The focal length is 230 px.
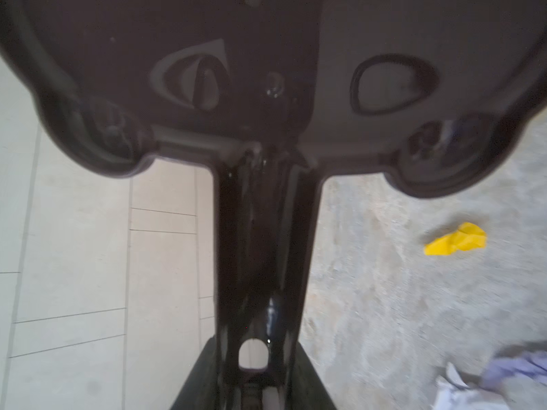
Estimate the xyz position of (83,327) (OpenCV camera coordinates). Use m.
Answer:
(-0.276, 0.166, 0.295)

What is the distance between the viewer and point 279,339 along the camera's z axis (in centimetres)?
6.8

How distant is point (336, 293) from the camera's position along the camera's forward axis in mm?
425

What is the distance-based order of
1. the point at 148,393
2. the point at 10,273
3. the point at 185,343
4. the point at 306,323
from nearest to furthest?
the point at 10,273 < the point at 148,393 < the point at 185,343 < the point at 306,323

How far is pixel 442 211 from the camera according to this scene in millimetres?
347

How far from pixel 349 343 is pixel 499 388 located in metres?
0.17

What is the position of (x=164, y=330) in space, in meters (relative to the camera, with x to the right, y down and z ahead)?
(-0.192, 0.207, 0.373)

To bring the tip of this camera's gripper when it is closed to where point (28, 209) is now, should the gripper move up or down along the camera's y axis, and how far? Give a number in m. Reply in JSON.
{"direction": "up", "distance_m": 0.051}

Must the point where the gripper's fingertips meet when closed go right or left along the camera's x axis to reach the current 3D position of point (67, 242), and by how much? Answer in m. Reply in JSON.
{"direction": "left", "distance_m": 0.296}

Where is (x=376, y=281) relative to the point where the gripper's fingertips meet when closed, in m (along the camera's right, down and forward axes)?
(0.176, 0.062, 0.296)

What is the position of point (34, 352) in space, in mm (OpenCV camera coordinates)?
(-309, 178, 253)

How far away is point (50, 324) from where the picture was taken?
0.27m

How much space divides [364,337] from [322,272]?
0.388ft

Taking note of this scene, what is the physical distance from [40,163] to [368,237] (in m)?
0.53

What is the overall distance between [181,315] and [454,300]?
42.4 centimetres

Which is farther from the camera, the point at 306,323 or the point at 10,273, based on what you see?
the point at 306,323

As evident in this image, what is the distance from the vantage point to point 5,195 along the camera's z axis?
270 mm

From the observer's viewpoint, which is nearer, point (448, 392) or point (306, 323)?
point (448, 392)

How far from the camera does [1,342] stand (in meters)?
0.23

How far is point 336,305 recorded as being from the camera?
423 millimetres

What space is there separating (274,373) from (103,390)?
391 millimetres

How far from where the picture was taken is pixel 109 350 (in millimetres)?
310

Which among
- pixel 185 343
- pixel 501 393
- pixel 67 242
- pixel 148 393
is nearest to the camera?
pixel 501 393

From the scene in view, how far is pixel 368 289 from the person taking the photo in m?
0.39

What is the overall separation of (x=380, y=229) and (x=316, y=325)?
207 millimetres

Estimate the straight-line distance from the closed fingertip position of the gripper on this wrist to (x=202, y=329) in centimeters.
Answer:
39.6

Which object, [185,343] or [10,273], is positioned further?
[185,343]
